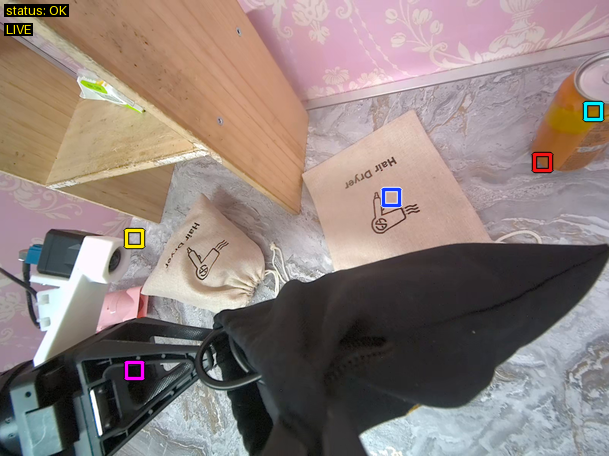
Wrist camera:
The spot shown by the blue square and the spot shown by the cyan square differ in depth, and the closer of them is the spot shown by the cyan square.
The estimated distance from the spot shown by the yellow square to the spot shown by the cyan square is 83.6 centimetres.
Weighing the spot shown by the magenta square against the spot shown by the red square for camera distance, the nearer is the spot shown by the magenta square.
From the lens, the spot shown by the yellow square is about 66.8 centimetres away.
